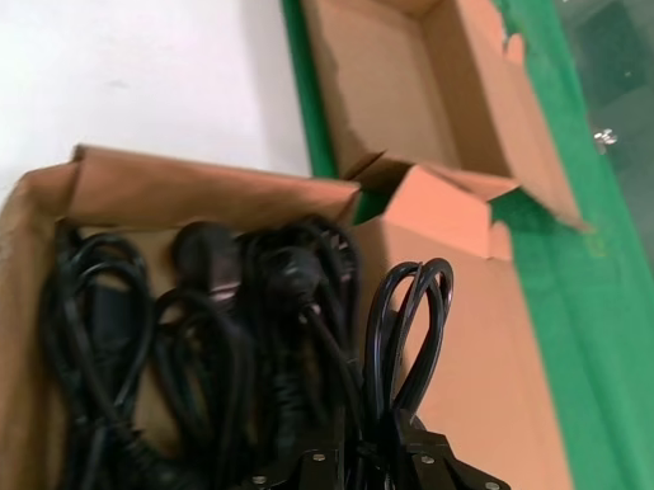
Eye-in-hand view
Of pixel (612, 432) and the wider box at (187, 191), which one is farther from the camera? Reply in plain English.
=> Probably pixel (612, 432).
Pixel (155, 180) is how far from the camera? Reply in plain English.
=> Roughly 261 millimetres from the viewpoint.
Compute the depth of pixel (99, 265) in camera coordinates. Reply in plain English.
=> About 251 millimetres.
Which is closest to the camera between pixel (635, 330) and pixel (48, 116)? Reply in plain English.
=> The closer one is pixel (48, 116).
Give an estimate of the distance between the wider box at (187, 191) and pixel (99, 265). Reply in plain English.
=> Somewhere around 60 millimetres.
